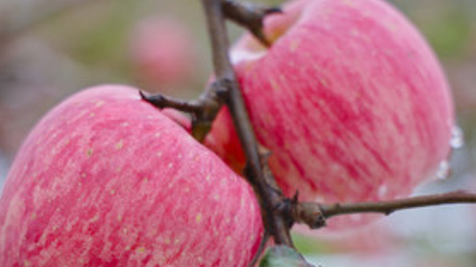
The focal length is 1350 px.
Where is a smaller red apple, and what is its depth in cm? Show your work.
Pixel: (343, 100)
Endpoints: (245, 35), (439, 168)
Size in the image = sqrt((439 - 245)**2 + (168 - 35)**2) = 235 px
True size ~ 7.1 cm
Depth = focal length * true size / size in the image = 1350 * 7.1 / 235 = 40.8 cm
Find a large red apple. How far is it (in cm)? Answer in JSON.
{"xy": [127, 240], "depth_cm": 35.8}
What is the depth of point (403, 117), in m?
0.408
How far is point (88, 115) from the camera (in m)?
0.378
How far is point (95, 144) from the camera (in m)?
0.370
